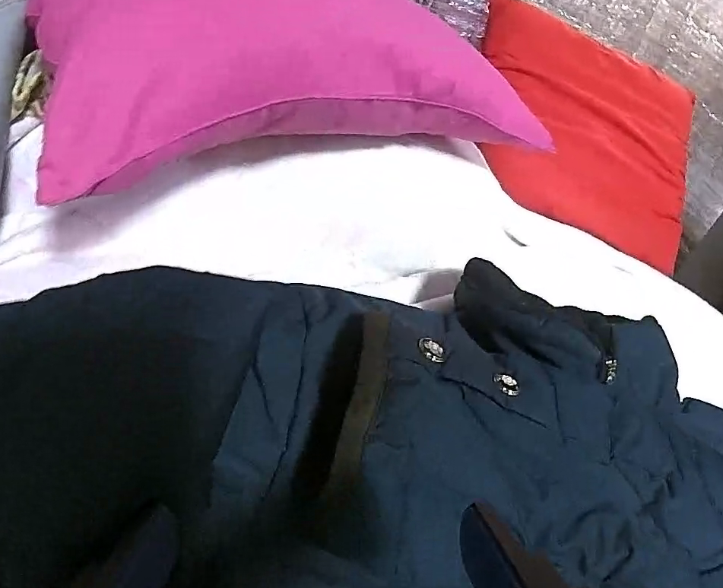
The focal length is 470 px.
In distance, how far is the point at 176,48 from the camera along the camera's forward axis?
0.742ft

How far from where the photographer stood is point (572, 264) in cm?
48.3

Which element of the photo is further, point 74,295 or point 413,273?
point 413,273

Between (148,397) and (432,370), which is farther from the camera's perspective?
(432,370)

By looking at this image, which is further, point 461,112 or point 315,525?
point 461,112

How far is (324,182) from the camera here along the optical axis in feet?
1.18

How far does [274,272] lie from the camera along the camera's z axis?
337mm

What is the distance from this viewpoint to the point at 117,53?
21.4cm

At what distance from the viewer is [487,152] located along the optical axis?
58.4cm

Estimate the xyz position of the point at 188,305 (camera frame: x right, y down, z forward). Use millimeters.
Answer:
(-62, 3, 161)

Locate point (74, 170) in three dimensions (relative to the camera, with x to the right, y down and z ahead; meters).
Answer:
(-0.143, -0.071, 0.202)

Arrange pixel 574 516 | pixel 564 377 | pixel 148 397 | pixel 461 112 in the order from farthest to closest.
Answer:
pixel 461 112
pixel 564 377
pixel 574 516
pixel 148 397

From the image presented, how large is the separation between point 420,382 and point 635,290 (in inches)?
16.32

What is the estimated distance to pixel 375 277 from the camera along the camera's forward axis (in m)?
0.36

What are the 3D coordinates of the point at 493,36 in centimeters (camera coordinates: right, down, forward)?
(21.6, -41.9, 64.8)

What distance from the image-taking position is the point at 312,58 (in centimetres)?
26.5

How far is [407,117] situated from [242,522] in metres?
0.30

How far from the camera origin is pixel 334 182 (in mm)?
362

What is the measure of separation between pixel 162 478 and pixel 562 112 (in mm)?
698

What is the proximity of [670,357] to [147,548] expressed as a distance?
0.36 metres

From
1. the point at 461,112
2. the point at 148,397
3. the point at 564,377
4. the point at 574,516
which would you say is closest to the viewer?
the point at 148,397

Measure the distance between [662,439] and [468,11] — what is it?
698 mm

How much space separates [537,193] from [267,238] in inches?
16.21
